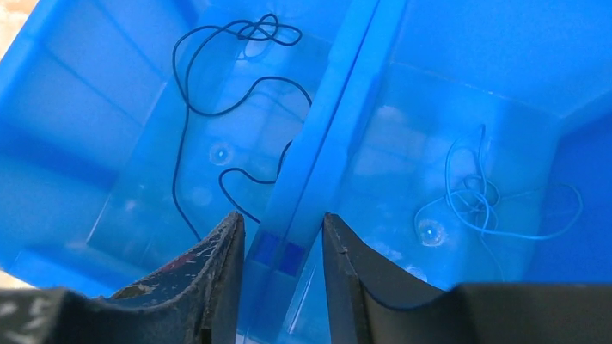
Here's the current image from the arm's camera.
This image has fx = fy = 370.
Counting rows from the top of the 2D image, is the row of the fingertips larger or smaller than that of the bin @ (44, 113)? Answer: The row number is larger for the fingertips.
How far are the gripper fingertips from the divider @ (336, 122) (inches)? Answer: Straight-line range from the fingertips to the divider @ (336, 122): 1.7 inches.
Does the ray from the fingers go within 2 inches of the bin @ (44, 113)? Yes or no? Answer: no
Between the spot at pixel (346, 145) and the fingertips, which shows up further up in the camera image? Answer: In the camera image, the spot at pixel (346, 145) appears further up.
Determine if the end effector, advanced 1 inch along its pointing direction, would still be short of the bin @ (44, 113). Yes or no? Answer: yes
